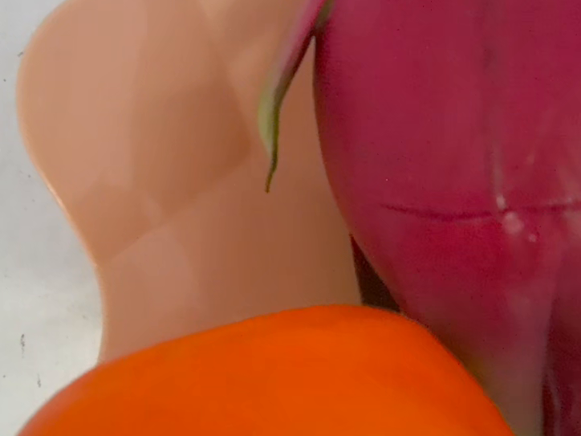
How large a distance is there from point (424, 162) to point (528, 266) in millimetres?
18

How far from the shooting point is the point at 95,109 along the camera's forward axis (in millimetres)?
122

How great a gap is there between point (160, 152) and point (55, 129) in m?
0.023

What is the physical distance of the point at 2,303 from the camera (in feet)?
0.650

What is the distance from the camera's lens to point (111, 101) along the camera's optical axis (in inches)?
4.85

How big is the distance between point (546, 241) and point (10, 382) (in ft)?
0.631

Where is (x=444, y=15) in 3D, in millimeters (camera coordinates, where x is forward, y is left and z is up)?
(70, -20, 24)

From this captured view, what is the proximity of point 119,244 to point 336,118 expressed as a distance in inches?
2.50

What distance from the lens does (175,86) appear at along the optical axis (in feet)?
0.421

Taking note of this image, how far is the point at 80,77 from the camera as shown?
121mm

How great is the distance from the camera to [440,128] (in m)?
0.070

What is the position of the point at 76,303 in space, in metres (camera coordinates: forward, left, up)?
(0.189, 0.075, -0.028)

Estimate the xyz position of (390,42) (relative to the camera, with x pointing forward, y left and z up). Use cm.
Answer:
(7.5, -1.4, 2.3)

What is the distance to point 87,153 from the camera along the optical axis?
0.396 feet

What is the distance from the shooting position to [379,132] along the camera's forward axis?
7.6 centimetres

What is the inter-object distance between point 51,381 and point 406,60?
0.556 feet

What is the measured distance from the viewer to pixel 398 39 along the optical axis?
7.4 centimetres
